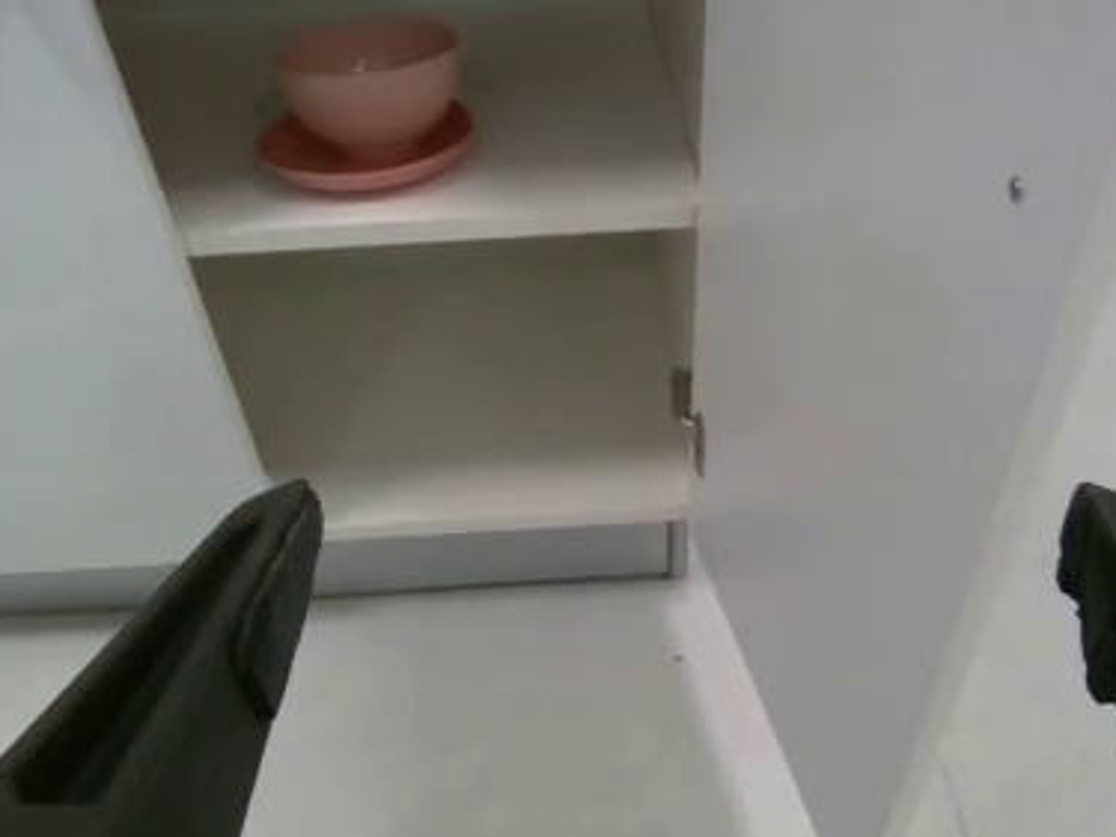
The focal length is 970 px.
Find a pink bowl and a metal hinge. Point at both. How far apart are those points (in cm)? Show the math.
Pink bowl: at (358, 84), depth ≈ 67.3 cm
Metal hinge: at (688, 418), depth ≈ 79.1 cm
Gap across the image ≈ 32.4 cm
Depth gap = 79.1 − 67.3 = 11.8 cm
Distance = √(gap across the image² + depth gap²) = √(32.4² + 11.8²) = 34.5 cm
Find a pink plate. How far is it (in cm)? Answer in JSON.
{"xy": [308, 162], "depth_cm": 70.7}
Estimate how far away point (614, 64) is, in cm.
84.0
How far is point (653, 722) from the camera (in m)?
0.834
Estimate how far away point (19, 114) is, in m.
0.582
